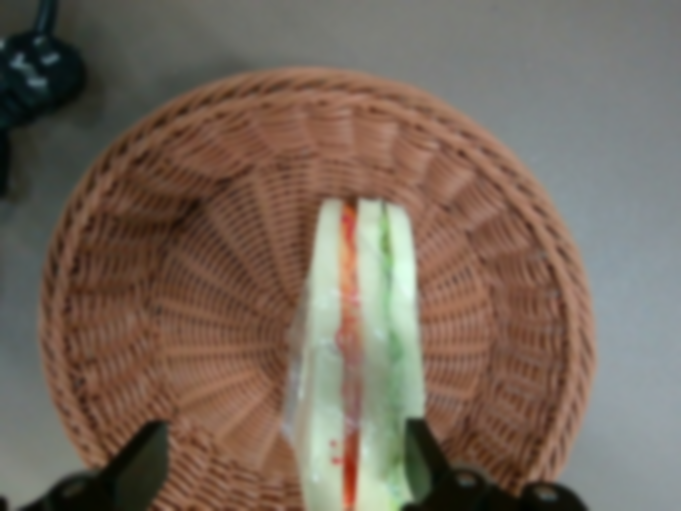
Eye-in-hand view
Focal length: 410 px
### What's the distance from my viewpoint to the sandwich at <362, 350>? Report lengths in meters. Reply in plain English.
0.173 metres or so.

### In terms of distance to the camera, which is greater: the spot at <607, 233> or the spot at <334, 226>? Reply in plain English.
It would be the spot at <607, 233>.

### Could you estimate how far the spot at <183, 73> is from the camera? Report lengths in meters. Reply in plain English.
I'd estimate 0.241 metres.

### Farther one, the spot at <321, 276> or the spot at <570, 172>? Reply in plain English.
The spot at <570, 172>, it's more distant.

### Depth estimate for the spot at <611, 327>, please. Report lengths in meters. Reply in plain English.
That's 0.255 metres.

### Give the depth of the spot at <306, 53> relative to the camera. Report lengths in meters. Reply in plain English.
About 0.234 metres from the camera.

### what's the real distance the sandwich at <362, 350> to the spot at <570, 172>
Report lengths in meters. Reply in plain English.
About 0.165 metres.

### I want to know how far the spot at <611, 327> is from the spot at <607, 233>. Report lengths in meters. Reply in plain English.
Approximately 0.059 metres.

